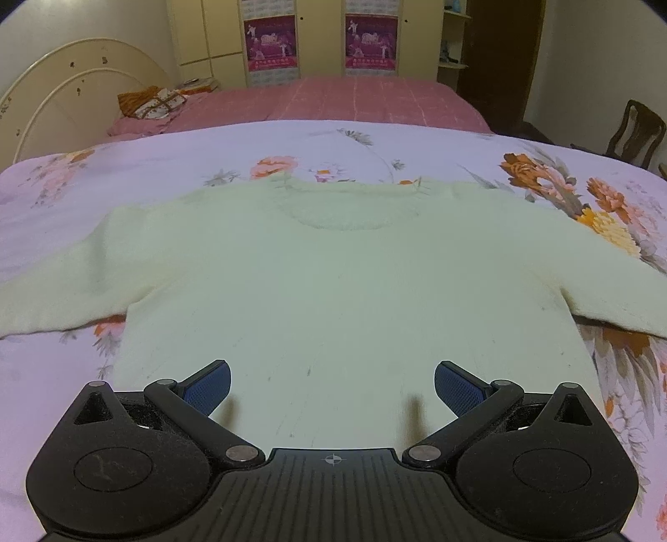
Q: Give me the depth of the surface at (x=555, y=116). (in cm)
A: Around 212.3 cm
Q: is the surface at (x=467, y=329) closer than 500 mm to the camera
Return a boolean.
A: True
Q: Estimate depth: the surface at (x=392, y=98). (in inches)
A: Around 50.0 in
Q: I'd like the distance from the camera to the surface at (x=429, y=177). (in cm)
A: Around 33.1 cm
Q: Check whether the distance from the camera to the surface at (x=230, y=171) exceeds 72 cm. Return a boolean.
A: False
